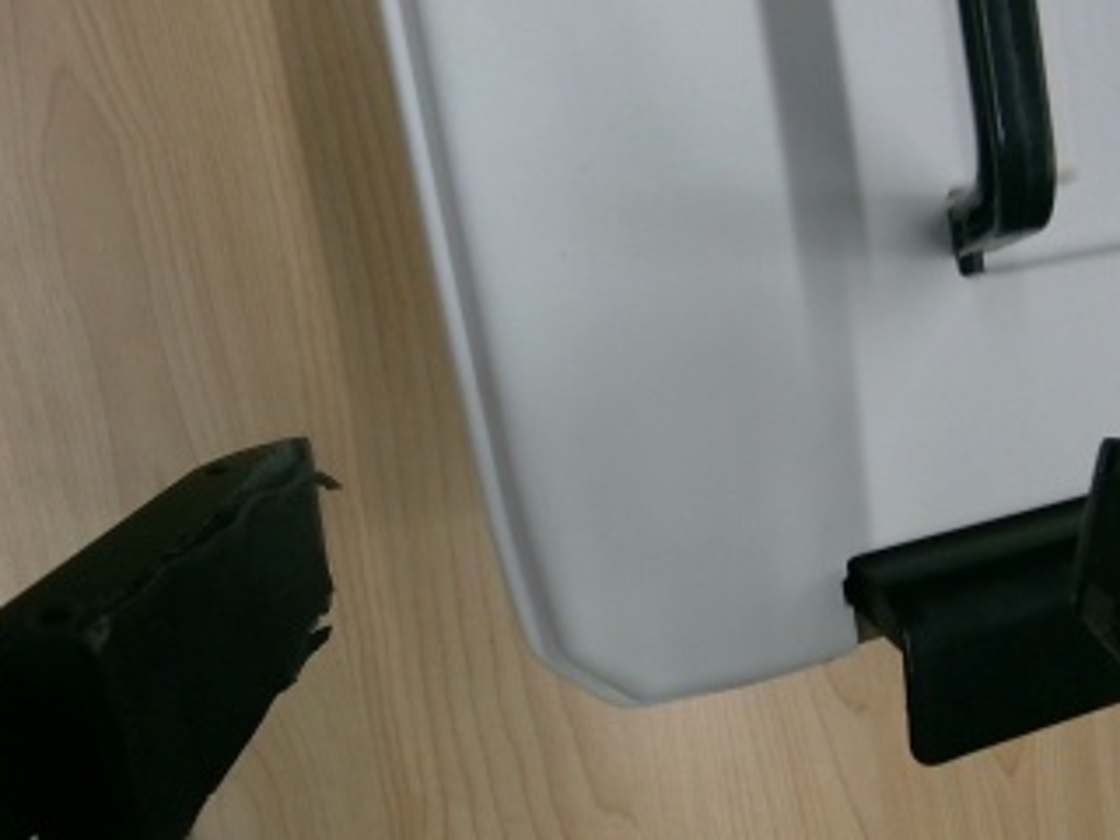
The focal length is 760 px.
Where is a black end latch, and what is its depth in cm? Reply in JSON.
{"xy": [971, 638], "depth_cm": 12.5}
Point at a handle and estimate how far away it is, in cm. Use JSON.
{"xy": [1006, 124], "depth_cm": 10.7}
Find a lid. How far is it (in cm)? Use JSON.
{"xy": [684, 264], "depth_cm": 12.0}
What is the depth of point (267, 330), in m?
0.24
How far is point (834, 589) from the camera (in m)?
0.13
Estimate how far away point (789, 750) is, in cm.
28.9
